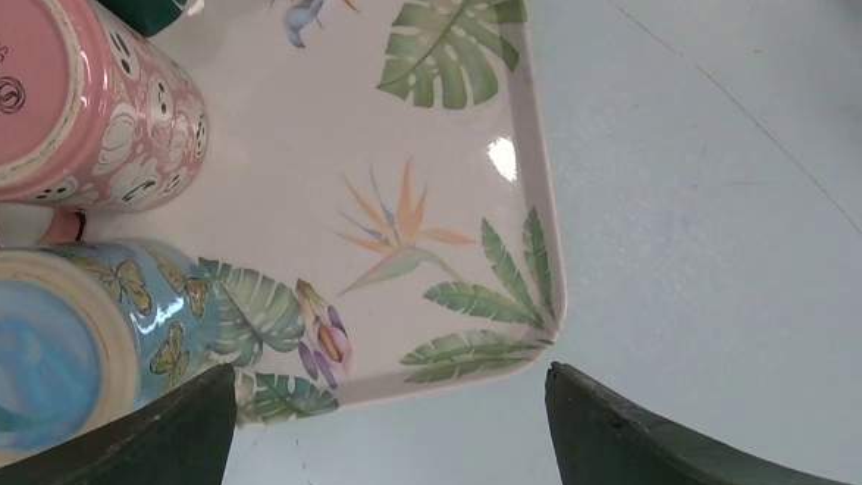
1. When adding a border on one side to centre the blue butterfly mug at pixel (50, 341), which side is left without a border, right or left?
Options: left | right
right
2. If the blue butterfly mug at pixel (50, 341) were pushed directly toward the centre of the photo, which way would it move in the image, left or right?
Options: left | right
right
3. If the gripper and the pink mug at pixel (55, 109) were listed in the camera's left-to-right order, would the pink mug at pixel (55, 109) come last?
Options: yes | no
no
